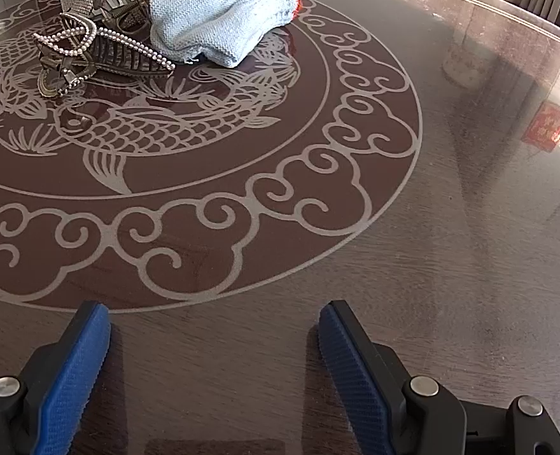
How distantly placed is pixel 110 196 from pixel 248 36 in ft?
0.401

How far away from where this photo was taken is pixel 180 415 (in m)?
0.107

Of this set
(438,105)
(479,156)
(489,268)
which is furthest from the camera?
(438,105)

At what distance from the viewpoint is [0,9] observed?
0.259m

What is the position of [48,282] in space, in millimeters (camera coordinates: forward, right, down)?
(124, -83, 21)

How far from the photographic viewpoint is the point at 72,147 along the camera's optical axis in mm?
164

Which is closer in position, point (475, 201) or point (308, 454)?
point (308, 454)

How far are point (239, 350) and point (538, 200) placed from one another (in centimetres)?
17.9

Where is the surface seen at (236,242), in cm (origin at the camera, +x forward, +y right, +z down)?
(14.6, -1.6, 0.5)

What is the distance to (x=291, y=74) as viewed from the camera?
217 millimetres

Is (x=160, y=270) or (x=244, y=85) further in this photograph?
(x=244, y=85)

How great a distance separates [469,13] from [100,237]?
42.5 cm

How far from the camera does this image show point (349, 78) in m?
0.223

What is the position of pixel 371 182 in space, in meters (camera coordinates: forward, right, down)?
(0.174, 0.042, -0.020)

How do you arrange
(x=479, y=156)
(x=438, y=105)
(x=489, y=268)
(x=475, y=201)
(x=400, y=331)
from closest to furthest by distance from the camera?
(x=400, y=331), (x=489, y=268), (x=475, y=201), (x=479, y=156), (x=438, y=105)

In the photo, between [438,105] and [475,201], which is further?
[438,105]

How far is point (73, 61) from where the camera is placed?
0.177 m

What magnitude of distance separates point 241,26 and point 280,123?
6.5 cm

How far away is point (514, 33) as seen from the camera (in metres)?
0.343

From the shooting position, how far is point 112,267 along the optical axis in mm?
132

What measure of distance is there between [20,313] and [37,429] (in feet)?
0.243

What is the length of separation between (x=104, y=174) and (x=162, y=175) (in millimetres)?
27

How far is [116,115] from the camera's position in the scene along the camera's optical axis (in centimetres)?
17.9
